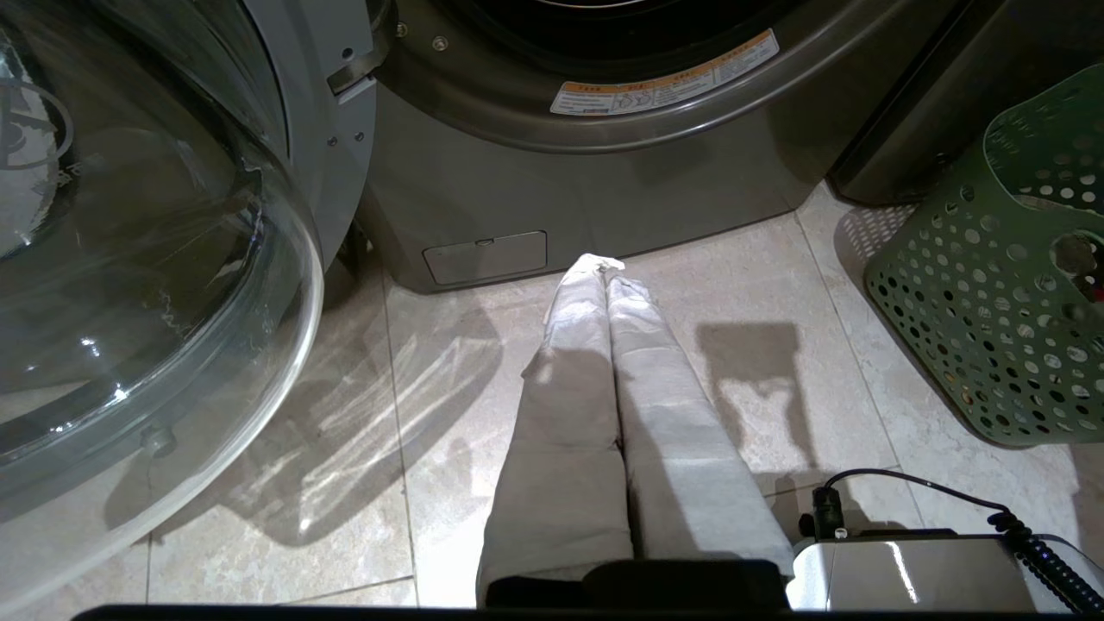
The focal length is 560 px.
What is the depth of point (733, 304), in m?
0.835
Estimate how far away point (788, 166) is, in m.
0.730
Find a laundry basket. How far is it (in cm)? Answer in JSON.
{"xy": [983, 279], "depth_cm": 62.3}
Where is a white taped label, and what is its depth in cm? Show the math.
Position in the image: (584, 100)
Edges: (551, 110), (777, 52)
Size in the image = sqrt((777 - 551)^2 + (110 - 52)^2) = 233 px
Physical size: about 23.6 cm
Distance = focal length * physical size / size in the image = 560 * 23.6 / 233 = 56.7 cm
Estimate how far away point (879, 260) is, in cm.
78.8
